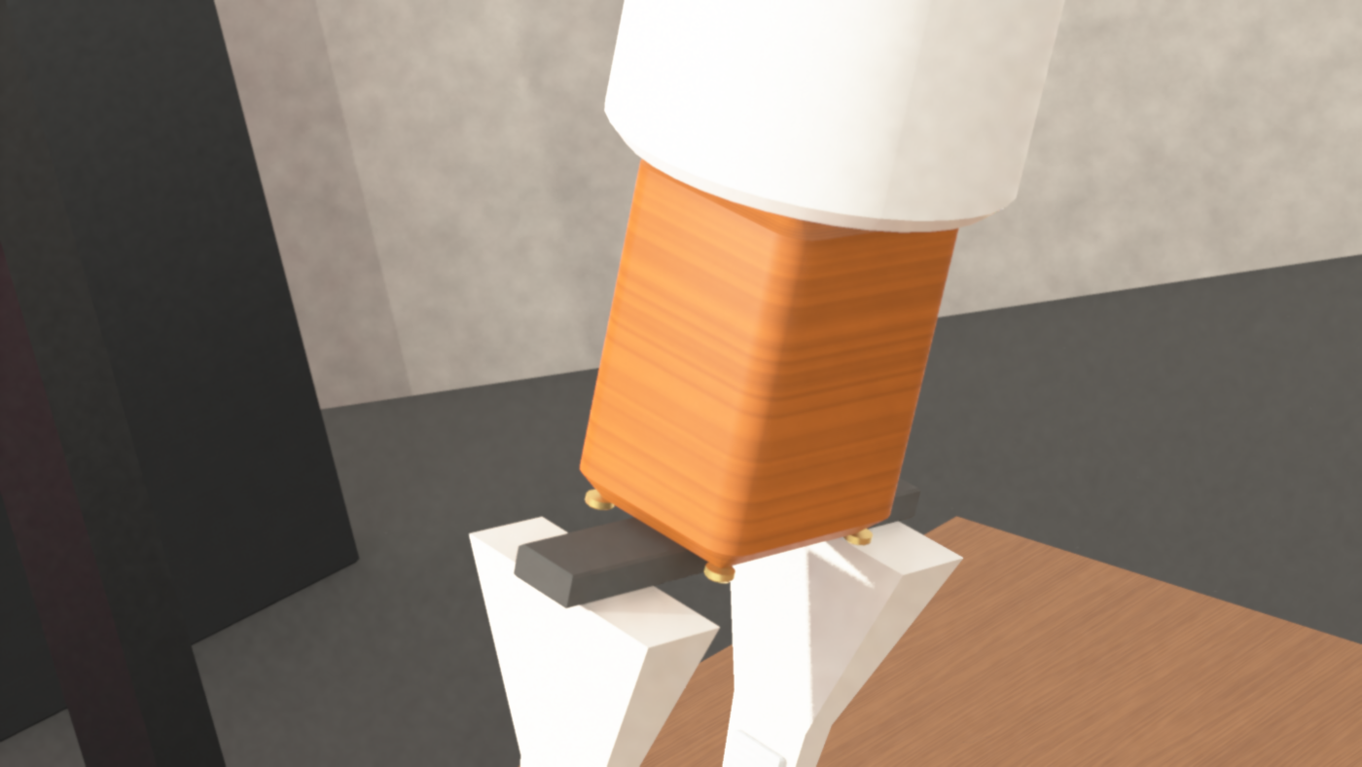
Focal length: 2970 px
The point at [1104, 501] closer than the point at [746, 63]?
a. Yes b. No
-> b. No
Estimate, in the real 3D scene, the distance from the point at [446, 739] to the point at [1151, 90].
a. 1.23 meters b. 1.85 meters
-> a. 1.23 meters
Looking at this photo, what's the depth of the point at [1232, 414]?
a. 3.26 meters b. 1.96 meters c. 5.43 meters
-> a. 3.26 meters
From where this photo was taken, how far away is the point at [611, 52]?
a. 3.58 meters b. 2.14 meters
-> a. 3.58 meters
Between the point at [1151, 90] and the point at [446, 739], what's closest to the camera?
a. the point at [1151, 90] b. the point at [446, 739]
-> b. the point at [446, 739]
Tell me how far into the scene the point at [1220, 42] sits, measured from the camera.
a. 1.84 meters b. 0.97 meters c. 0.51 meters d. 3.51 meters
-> d. 3.51 meters
